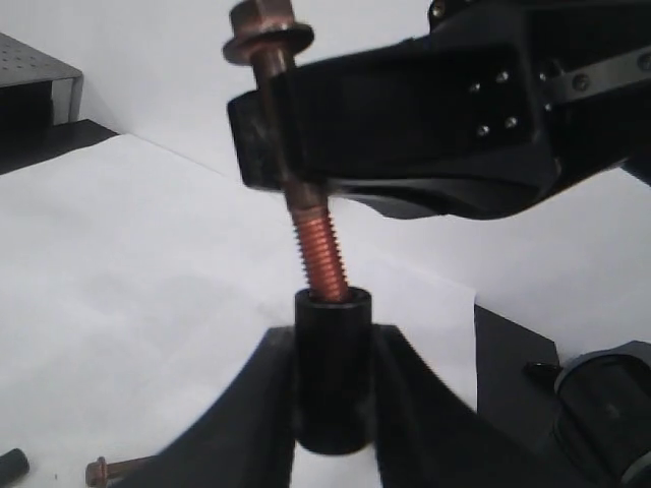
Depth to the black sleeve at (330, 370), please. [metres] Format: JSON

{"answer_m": 0.105}

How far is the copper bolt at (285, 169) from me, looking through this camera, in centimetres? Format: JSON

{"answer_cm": 11.2}

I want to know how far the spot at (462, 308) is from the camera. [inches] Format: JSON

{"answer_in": 25.2}

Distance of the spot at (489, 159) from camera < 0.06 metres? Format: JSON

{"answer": false}

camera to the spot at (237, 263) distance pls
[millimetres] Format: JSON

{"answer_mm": 568}

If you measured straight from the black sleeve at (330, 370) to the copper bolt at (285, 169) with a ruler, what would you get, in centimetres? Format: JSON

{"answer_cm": 4.5}

